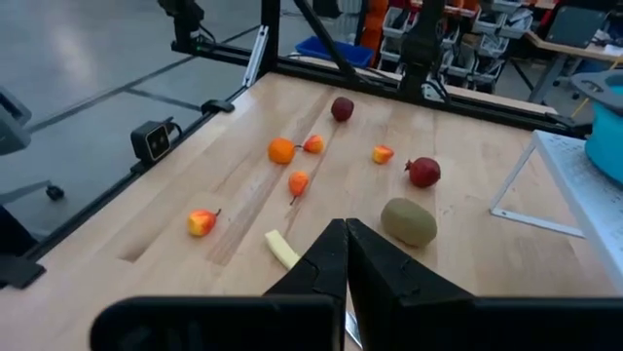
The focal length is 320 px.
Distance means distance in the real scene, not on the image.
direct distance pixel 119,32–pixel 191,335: 4262mm.
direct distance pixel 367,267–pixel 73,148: 2227mm.
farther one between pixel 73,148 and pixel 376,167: Pixel 73,148.
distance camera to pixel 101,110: 2147mm.
